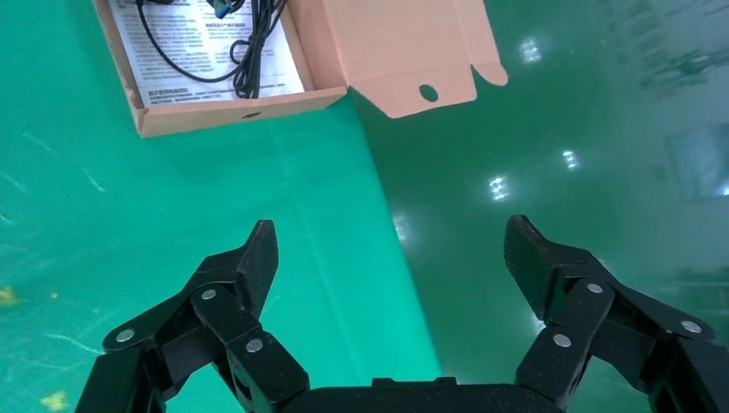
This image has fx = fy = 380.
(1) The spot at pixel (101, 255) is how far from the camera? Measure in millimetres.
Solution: That's 273 millimetres.
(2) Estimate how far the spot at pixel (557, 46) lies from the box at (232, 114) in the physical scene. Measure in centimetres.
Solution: It comes to 61.8 centimetres.
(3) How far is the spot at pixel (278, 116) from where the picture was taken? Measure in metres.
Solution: About 0.363 metres.
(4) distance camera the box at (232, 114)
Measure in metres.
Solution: I'd estimate 0.312 metres.
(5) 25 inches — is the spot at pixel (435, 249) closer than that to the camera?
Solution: yes
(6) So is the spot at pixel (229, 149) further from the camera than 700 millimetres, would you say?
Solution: no
